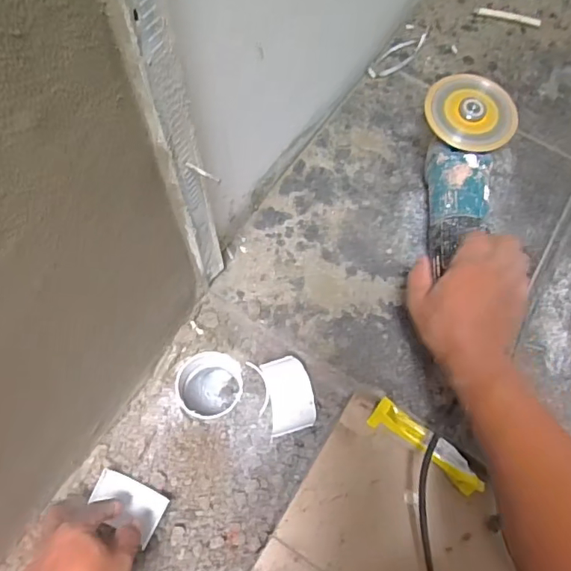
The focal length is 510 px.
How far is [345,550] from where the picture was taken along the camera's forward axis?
1.557ft

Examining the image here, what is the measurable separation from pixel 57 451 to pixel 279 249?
29.7 centimetres

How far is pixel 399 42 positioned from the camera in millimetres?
687

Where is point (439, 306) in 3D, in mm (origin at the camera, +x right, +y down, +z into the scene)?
(130, 18, 428)

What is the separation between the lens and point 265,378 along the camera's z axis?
57.9 centimetres

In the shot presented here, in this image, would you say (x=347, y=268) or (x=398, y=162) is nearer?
(x=347, y=268)

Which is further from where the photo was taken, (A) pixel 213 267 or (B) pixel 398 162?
(B) pixel 398 162

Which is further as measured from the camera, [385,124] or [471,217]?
[385,124]

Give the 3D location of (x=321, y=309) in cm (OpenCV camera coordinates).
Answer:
(3.9, 2.6, 54.2)

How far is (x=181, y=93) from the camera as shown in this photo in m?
0.301

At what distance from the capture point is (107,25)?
0.243 m

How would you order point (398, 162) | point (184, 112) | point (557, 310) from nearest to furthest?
point (184, 112)
point (557, 310)
point (398, 162)

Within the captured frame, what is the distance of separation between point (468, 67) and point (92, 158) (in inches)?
22.64

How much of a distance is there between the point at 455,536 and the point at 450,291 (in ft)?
0.778

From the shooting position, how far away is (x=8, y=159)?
23.5 centimetres

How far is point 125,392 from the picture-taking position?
0.541 meters

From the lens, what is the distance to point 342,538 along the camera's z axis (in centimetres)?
47.9

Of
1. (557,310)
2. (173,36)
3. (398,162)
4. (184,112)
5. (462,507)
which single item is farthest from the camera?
(398,162)

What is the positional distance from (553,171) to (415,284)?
0.284 meters

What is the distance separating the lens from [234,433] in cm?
56.8

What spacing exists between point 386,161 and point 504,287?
0.244 meters

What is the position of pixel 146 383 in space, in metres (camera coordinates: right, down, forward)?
(-0.157, 0.111, 0.573)
